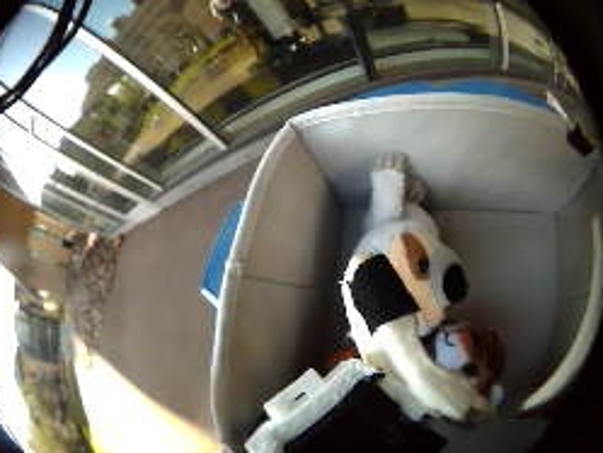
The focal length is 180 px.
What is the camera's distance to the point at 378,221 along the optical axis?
0.145 meters

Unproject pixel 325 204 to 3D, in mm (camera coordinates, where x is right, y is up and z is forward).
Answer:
(25, 22, 187)

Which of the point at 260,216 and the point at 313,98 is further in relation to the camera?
the point at 313,98

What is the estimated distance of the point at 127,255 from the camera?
224.3cm

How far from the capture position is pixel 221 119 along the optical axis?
1.304 metres

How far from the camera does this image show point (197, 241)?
1536 millimetres

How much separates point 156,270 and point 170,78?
1952 millimetres

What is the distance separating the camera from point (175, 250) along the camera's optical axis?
5.392 ft

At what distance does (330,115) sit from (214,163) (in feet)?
5.502

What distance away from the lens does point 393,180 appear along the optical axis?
132 millimetres

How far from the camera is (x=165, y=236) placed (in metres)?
1.833

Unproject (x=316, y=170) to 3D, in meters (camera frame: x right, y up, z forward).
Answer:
(0.014, 0.050, 0.163)

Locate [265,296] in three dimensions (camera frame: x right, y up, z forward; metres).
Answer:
(-0.023, -0.047, 0.117)

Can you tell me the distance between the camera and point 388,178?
13.2 cm

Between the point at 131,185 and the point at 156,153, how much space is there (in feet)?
2.440

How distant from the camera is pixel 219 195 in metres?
1.644

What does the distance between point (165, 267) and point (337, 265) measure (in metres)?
2.077

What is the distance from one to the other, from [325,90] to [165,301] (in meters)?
2.307

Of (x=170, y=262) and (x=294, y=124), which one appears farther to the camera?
(x=170, y=262)

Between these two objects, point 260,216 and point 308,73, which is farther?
point 308,73

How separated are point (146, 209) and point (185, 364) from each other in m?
2.062

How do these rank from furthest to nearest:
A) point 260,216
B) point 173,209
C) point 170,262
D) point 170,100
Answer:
1. point 173,209
2. point 170,262
3. point 170,100
4. point 260,216

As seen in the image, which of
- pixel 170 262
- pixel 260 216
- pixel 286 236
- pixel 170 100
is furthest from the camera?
pixel 170 262
